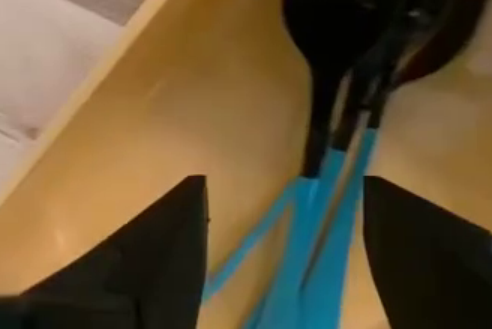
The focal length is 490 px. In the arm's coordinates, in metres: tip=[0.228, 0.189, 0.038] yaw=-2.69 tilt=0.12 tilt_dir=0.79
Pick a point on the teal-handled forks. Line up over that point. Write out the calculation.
Teal-handled forks: at (333, 153)
Where the gripper would land: (295, 109)
Gap right in the picture ≈ 0.012 m
Gap up in the picture ≈ -0.014 m
Picture right, in the arm's axes = (cos(yaw), sin(yaw)) = (cos(-2.69), sin(-2.69)) = (-0.900, -0.436)
Picture up, in the arm's axes = (-sin(yaw), cos(yaw)) = (0.436, -0.900)
Move = gap right × picture right + gap up × picture up = 0.012 × (-0.900, -0.436) + (-0.014) × (0.436, -0.900) = (-0.017, 0.007) m
New position = tip + move = (0.228, 0.189) + (-0.017, 0.007) = (0.211, 0.196) m
Length of the move = √((-0.017)² + 0.007²) = 0.018 m
Lined up before the move (within 0.02 m)? 0.018 < 0.02, so yes
